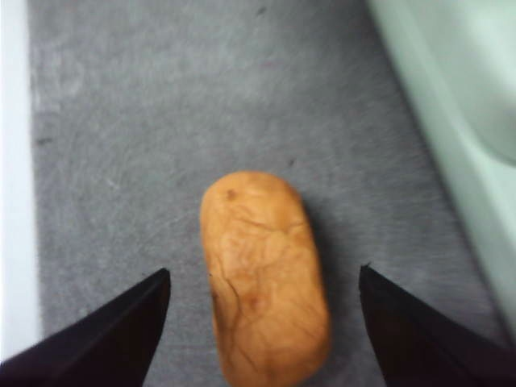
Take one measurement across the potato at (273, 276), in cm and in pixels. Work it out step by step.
Actual size ≈ 4.4 cm
Endpoints: (210, 285), (320, 271)
Size in pixels = √((320 - 210)² + (285 - 271)²) = 111 px
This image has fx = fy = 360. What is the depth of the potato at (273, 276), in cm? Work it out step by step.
Depth = focal length × actual size / size in pixels = 360 × 4.4 / 111 = 14.3 cm
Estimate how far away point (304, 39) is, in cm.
23.3
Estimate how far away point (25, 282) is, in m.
0.187
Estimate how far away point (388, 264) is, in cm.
18.5
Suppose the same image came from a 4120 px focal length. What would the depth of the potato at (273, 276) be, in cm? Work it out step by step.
Depth = focal length × actual size / size in pixels = 4120 × 4.4 / 111 = 163.3 cm
